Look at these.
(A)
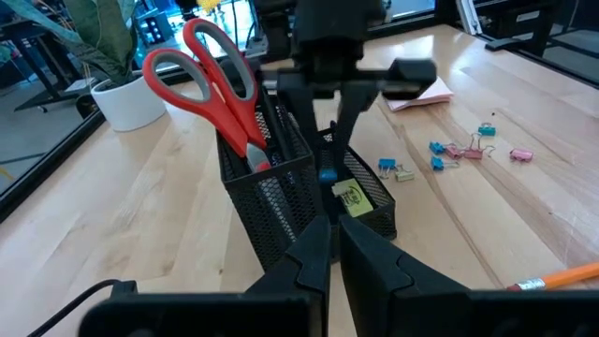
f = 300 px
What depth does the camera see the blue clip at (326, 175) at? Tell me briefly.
About 0.265 metres from the camera.
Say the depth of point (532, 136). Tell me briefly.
Estimated at 0.302 metres.
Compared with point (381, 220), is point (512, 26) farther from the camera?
Yes.
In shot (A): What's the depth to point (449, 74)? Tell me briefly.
Point (449, 74) sits about 0.452 metres away.
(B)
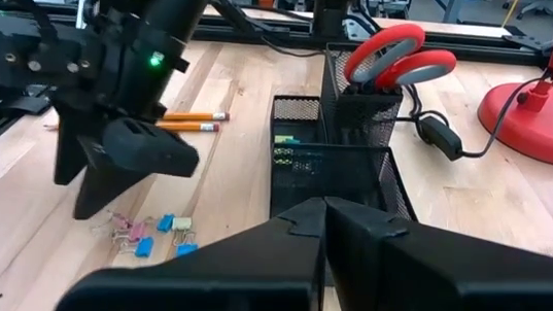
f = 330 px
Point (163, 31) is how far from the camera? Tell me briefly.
It's about 0.239 metres away.
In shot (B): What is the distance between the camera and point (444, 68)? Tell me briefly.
Its depth is about 0.227 metres.
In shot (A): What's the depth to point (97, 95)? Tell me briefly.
0.492 metres, roughly.
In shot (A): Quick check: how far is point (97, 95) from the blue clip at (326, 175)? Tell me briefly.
It's about 0.441 metres.
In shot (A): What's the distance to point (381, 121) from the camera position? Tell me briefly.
Maybe 0.384 metres.
